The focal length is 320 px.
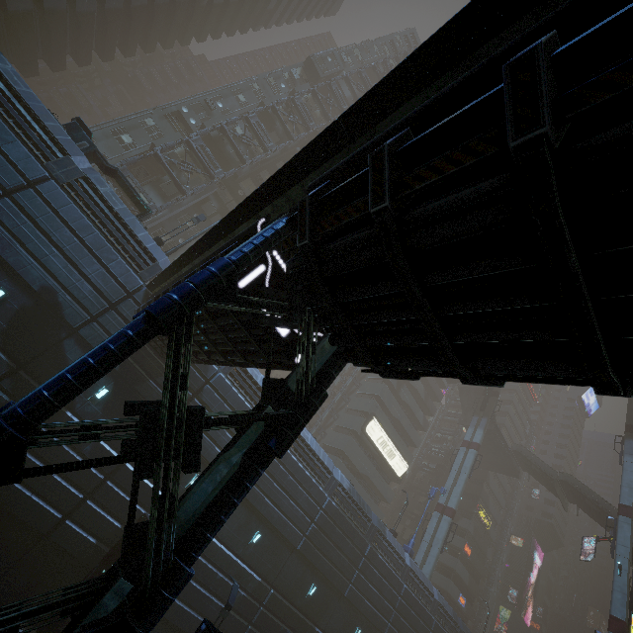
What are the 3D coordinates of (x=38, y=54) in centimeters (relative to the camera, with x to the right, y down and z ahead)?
(-3038, -2854, 3453)

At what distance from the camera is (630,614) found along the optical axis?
77.5ft

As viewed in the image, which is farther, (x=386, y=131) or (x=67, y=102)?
(x=67, y=102)

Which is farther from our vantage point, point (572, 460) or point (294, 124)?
point (572, 460)

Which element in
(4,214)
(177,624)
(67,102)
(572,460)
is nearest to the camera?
(4,214)

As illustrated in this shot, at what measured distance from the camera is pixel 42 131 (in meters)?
14.5

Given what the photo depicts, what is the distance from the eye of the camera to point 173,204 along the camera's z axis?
29797mm

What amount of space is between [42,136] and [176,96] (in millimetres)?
61348

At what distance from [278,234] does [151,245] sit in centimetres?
1465

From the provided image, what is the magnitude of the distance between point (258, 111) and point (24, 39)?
22.5 m

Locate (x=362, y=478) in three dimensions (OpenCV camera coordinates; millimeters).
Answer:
(6040, 21236, 41562)

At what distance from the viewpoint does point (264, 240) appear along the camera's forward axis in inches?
202

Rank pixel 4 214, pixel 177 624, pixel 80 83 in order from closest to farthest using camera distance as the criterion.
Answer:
pixel 4 214 → pixel 177 624 → pixel 80 83

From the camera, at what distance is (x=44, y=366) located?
13.6 metres

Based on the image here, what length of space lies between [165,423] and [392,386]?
4410 cm

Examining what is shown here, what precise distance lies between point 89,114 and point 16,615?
70.9m

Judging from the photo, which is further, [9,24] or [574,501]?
[574,501]

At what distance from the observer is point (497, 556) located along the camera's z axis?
56.8 metres

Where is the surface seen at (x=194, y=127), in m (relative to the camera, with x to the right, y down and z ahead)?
(-12.84, -19.92, 33.28)

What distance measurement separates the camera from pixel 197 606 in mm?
16250

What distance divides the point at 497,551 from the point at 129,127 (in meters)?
83.0

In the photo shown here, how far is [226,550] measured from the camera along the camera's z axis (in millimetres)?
17484

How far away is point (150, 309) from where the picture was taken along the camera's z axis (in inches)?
157
